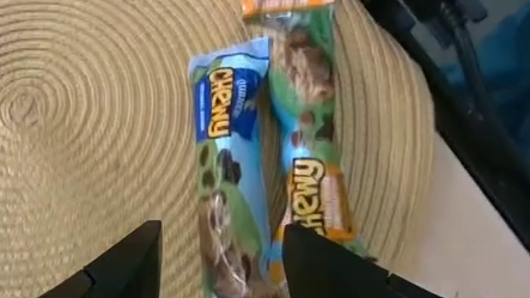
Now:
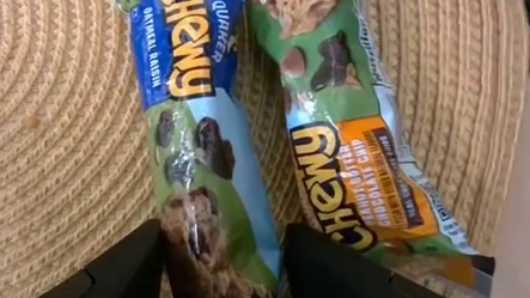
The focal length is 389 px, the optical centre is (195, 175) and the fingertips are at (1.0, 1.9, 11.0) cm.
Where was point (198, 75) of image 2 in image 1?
[222, 124]
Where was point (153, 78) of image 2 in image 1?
[201, 126]
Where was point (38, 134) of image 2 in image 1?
[119, 173]
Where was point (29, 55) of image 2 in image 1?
[111, 120]
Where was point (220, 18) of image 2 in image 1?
[240, 90]
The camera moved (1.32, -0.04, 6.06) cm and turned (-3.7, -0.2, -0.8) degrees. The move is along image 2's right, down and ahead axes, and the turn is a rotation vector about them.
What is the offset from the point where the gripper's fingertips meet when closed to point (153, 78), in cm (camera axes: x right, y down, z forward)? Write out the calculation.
In image 1: (201, 126)
Lens distortion: small
Corrected for the turn = (201, 126) rotated by (3.7, 0.2, 0.8) degrees = (203, 100)
Shift in x = 203 - 153 = 50 px
Pixels from centre = 203 - 195 = 8 px
Depth = (focal length * move right - pixels from centre * move ahead) / shift = (389 * 1.32 - 8 * 6.06) / 50 = (513.48 - 48.48) / 50 = 465 / 50 = 9.3 cm
Right of the camera = (x - centre x) * depth / focal length = (153 - 195) * 9.3 / 389 = -1.0 cm
Down from the camera = (y - centre y) * depth / focal length = (78 - 175) * 9.3 / 389 = -2.3 cm
From the fingertips = (right, down, depth) - fingertips = (-1.0, -2.3, 9.3) - (1.0, 1.9, 11.0) = (-2.0, -4.2, -1.7) cm
Between the fingers? no
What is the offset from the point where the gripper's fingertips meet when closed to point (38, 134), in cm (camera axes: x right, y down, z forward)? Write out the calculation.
In image 1: (119, 173)
Lens distortion: small
Corrected for the turn = (119, 173) rotated by (3.7, 0.2, 0.8) degrees = (120, 147)
Shift in x = 120 - 38 = 82 px
Pixels from centre = 120 - 195 = -75 px
Depth = (focal length * move right - pixels from centre * move ahead) / shift = (389 * 1.32 - (-75) * 6.06) / 82 = (513.48 - (-454.5)) / 82 = 967.98 / 82 = 11.8 cm
Right of the camera = (x - centre x) * depth / focal length = (38 - 195) * 11.8 / 389 = -4.8 cm
Down from the camera = (y - centre y) * depth / focal length = (134 - 175) * 11.8 / 389 = -1.2 cm
From the fingertips = (right, down, depth) - fingertips = (-4.8, -1.2, 11.8) - (1.0, 1.9, 11.0) = (-5.8, -3.1, 0.8) cm
Between the fingers? no
